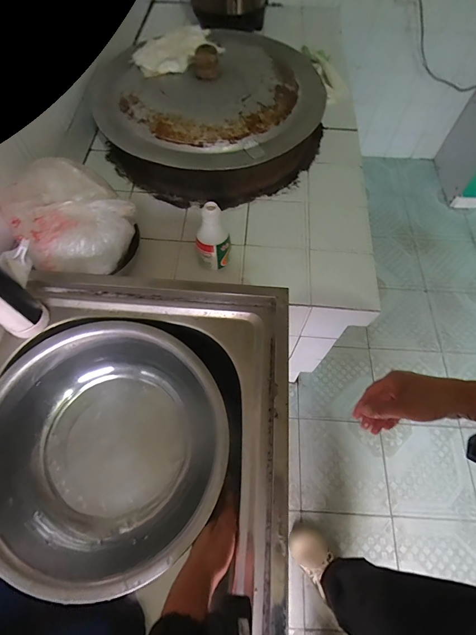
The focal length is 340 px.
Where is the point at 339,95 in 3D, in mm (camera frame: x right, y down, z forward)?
(320, -702, 1063)

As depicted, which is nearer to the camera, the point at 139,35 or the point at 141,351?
the point at 141,351

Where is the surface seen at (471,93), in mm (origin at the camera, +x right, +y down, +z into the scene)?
(1129, -1083, 1623)

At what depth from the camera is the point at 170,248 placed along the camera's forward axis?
0.819 meters

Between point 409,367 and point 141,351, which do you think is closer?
point 141,351

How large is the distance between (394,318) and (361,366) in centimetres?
29.5

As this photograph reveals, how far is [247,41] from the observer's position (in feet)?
3.296

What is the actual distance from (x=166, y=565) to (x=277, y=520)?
15.2cm

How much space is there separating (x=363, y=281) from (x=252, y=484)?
492mm

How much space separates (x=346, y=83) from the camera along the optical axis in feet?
3.412

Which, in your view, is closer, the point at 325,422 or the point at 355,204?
the point at 355,204

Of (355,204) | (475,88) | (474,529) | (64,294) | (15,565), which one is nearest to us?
(15,565)

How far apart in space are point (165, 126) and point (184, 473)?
0.777 meters

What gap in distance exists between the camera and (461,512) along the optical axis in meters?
1.195

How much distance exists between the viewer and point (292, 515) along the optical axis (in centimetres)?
114.8

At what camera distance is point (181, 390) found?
56.2 centimetres

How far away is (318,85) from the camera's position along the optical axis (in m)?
0.930

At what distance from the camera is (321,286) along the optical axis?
75.1cm

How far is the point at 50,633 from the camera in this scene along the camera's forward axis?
45.3 cm

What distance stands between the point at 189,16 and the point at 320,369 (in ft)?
5.299

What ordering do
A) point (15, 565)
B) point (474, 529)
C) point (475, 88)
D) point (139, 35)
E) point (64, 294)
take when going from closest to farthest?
point (15, 565) → point (64, 294) → point (474, 529) → point (139, 35) → point (475, 88)

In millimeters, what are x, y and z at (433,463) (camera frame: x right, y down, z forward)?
(731, 543, 1255)

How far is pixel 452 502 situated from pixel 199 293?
4.152ft
